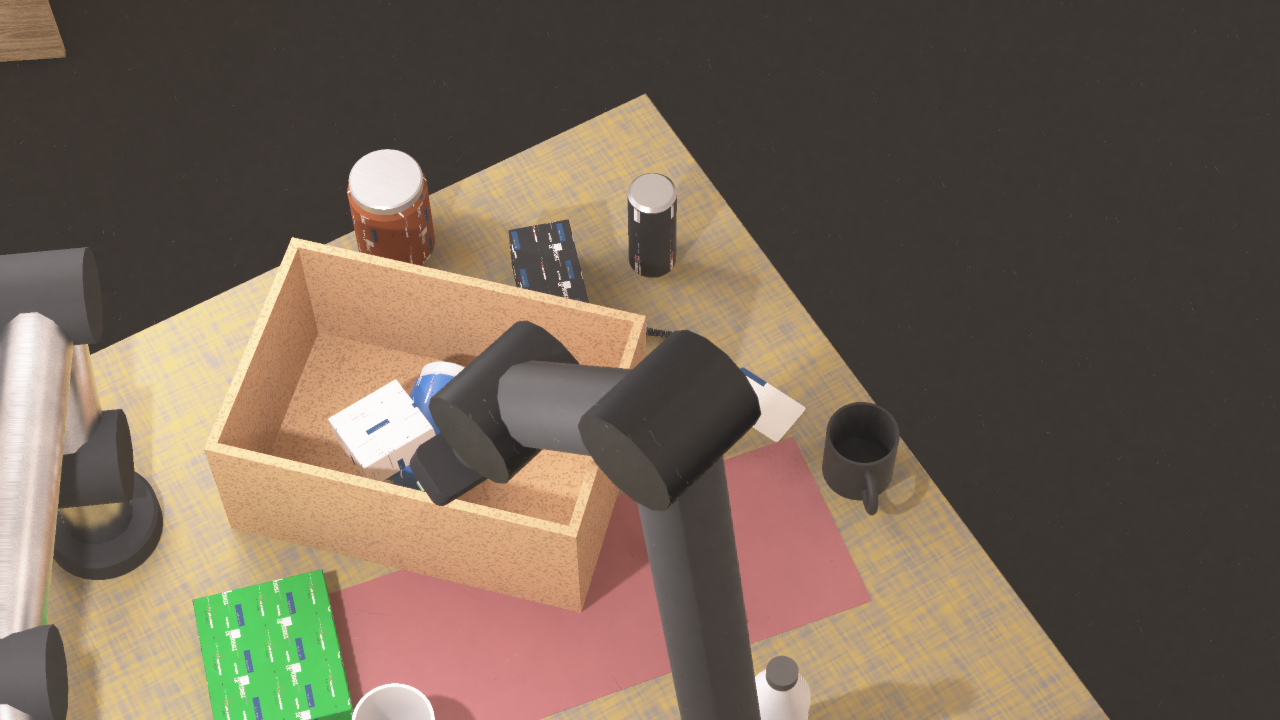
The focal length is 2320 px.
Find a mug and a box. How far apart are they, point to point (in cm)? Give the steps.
Mug: pixel (860, 452), depth: about 245.9 cm
Box: pixel (381, 431), depth: about 235.4 cm
Offset in the image plane: about 49.7 cm
Depth offset = 245.9 - 235.4 = 10.5 cm
Total distance = sqrt(offset in the image plane^2 + depth offset^2) = sqrt(49.7^2 + 10.5^2) = 50.8 cm
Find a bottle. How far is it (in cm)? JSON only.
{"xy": [782, 691], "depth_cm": 214.0}
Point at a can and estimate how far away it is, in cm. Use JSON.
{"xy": [652, 224], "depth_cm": 248.6}
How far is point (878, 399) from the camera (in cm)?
346.8
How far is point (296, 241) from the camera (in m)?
2.403
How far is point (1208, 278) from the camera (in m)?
3.576
